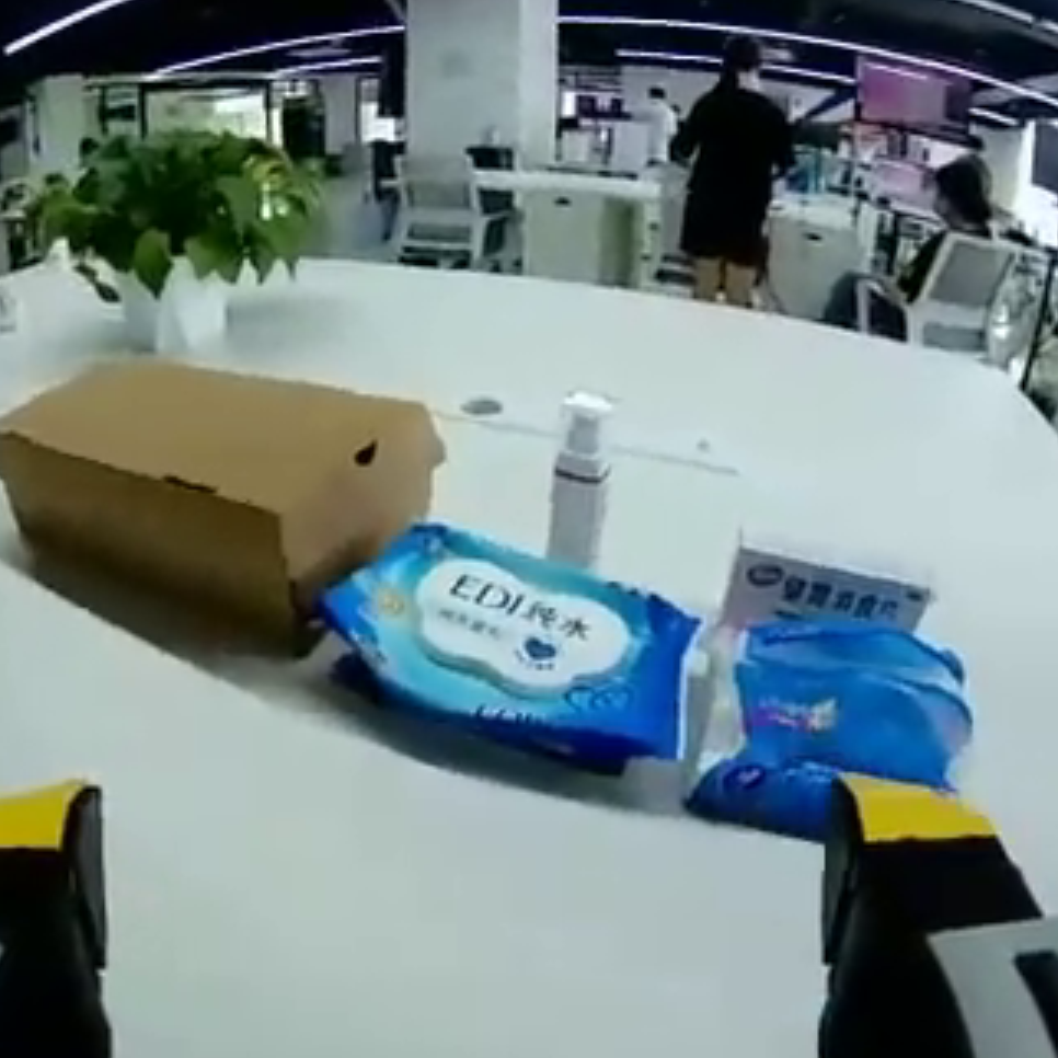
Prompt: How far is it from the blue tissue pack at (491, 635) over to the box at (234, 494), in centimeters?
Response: It's about 14.4 cm.

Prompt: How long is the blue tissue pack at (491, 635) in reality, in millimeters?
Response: Probably 175 mm.

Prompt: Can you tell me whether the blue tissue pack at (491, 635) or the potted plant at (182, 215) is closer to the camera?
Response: The blue tissue pack, I think.

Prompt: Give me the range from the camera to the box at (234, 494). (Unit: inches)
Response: Somewhere near 13.1 in.

